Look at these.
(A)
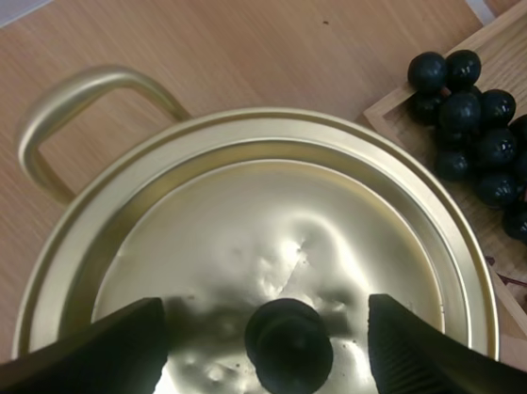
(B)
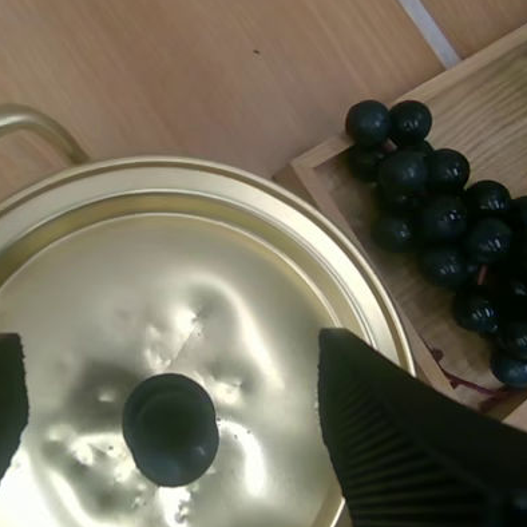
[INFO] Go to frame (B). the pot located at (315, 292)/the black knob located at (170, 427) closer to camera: the black knob
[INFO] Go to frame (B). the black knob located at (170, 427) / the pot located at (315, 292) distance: 7.3 centimeters
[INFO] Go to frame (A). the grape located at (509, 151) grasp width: 1.9 centimeters
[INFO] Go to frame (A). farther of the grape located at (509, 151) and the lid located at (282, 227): the grape
